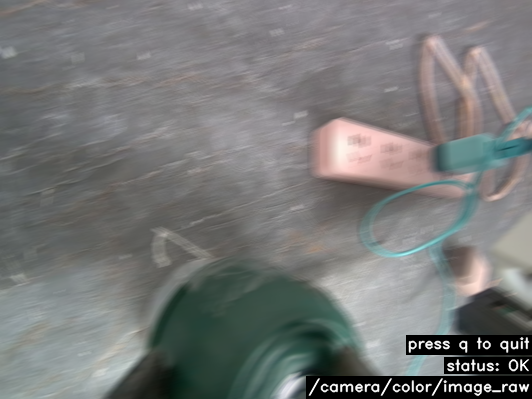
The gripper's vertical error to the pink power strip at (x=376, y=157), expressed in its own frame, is 0.023 m up.
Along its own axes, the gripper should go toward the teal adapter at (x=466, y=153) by 0.205 m to the right and 0.024 m up.
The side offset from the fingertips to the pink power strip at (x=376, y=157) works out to 0.115 m to the right.
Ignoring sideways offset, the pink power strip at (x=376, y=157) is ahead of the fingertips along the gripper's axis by 0.173 m.
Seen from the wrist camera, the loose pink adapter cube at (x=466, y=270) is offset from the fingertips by 0.251 m to the right.
